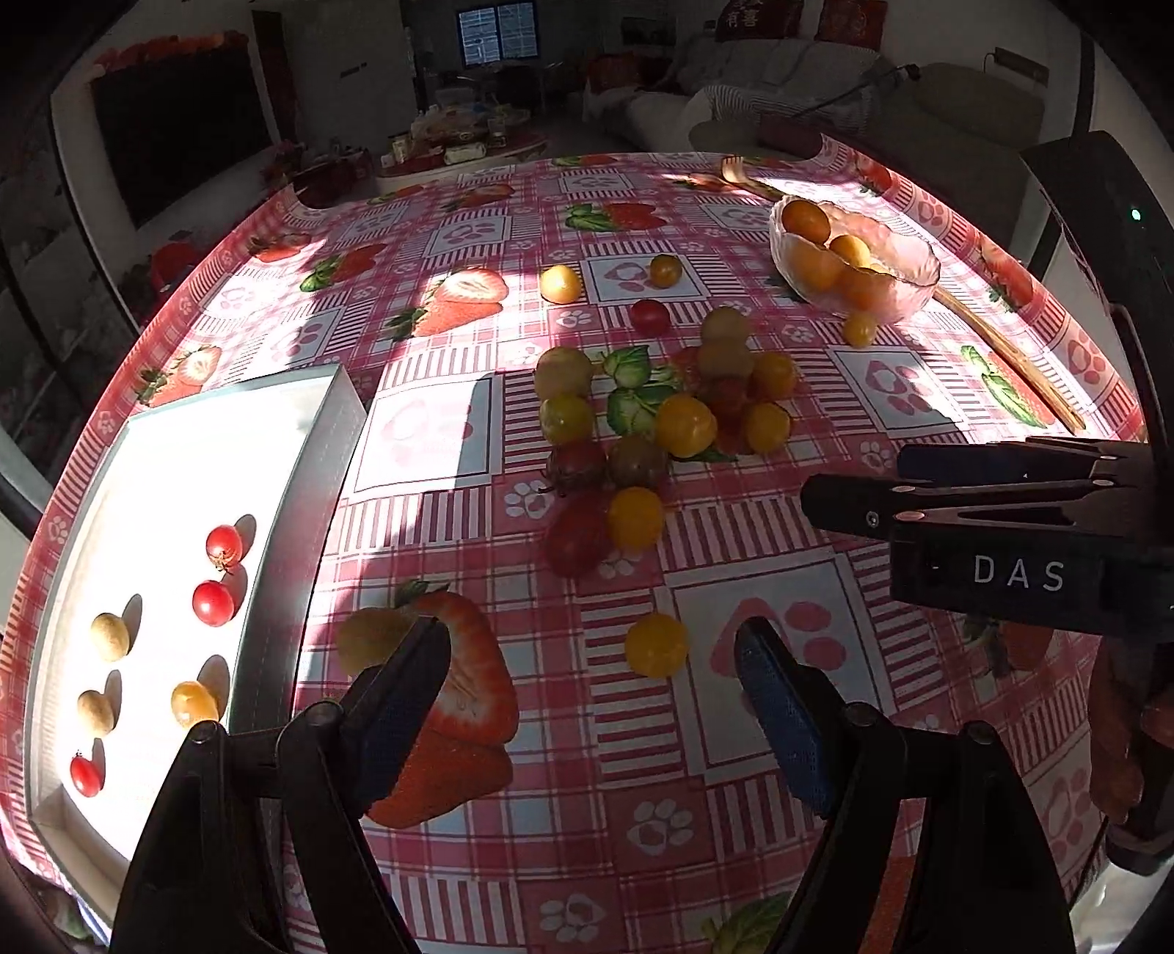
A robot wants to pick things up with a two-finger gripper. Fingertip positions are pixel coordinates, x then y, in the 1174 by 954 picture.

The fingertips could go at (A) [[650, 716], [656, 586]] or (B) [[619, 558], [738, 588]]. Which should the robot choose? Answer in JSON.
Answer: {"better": "A", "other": "misses"}

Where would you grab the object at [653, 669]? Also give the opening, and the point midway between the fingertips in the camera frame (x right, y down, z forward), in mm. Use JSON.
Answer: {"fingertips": [[593, 630], [719, 666]], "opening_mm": 42, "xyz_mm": [20, 46, 135]}

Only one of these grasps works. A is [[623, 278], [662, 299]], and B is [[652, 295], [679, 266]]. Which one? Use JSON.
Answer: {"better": "B", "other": "misses"}

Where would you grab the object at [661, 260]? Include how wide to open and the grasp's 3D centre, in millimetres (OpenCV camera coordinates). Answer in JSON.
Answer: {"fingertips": [[646, 269], [687, 288]], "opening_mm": 34, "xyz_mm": [46, -140, 256]}

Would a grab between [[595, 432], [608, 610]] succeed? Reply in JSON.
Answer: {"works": false, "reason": "blocked"}

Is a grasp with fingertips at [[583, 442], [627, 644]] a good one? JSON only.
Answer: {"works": false, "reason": "blocked"}

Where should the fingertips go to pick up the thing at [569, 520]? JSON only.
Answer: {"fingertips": [[500, 501], [707, 518]]}

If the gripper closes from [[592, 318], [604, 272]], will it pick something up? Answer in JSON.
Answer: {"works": false, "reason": "misses"}

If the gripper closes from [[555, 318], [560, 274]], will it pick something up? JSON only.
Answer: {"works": true}

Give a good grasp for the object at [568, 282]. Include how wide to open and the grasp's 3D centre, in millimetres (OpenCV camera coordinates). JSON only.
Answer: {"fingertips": [[537, 316], [583, 274]], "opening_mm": 55, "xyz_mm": [-18, -123, 248]}

